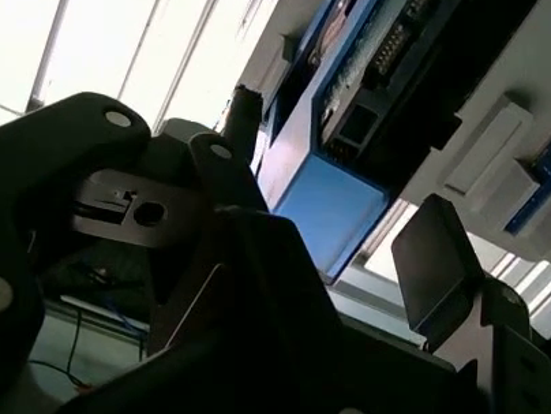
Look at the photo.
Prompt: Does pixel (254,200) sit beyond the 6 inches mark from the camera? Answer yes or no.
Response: No.

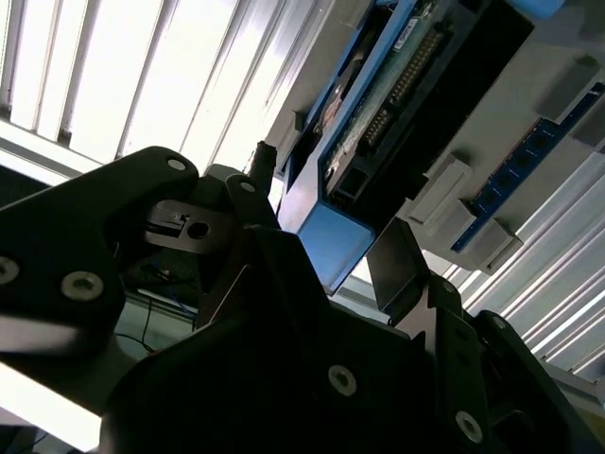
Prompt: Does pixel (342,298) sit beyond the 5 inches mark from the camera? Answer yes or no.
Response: Yes.

